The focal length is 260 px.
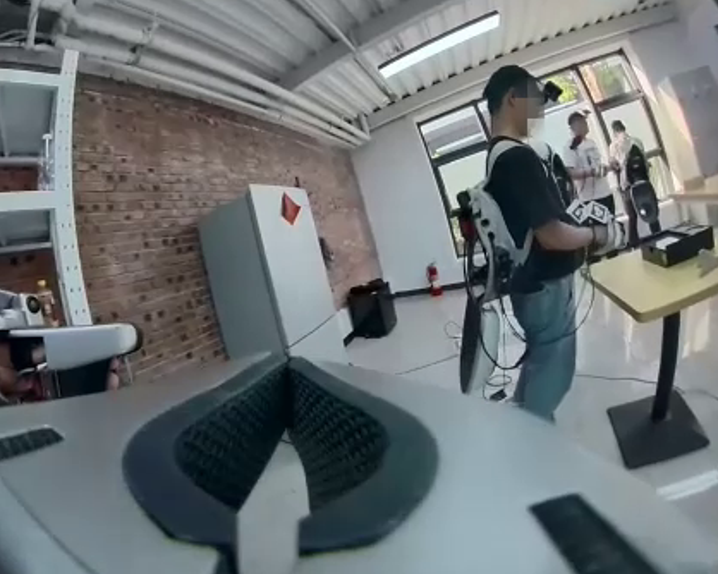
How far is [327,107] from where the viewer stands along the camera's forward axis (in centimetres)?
278.8

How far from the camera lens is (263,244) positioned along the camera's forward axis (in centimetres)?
115.3

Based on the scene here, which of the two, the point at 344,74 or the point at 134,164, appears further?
the point at 344,74

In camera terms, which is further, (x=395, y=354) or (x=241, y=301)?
(x=395, y=354)

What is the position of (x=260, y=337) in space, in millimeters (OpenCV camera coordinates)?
(-510, 284, 1323)

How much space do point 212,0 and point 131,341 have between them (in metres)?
2.06

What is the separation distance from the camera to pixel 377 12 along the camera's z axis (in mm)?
1429

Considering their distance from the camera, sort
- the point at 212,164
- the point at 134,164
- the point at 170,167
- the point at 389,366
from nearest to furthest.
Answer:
1. the point at 134,164
2. the point at 170,167
3. the point at 212,164
4. the point at 389,366

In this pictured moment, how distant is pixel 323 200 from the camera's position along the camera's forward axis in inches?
111.97

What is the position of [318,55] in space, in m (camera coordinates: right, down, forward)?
(-0.256, -2.046, 1.732)

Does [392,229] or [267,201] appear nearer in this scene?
[267,201]

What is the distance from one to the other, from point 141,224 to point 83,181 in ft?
1.31

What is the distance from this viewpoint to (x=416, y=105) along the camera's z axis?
10.214 ft

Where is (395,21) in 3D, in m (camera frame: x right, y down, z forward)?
(0.434, -2.024, 1.427)

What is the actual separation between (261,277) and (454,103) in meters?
3.74

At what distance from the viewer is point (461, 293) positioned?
11.779 ft

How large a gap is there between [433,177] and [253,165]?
8.615 feet

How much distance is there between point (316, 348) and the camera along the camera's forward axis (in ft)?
4.79

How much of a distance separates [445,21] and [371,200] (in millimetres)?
2545

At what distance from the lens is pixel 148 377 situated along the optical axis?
3.574ft

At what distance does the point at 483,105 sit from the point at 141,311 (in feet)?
14.87

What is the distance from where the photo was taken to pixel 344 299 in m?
2.98

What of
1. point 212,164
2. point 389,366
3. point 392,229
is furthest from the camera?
point 392,229
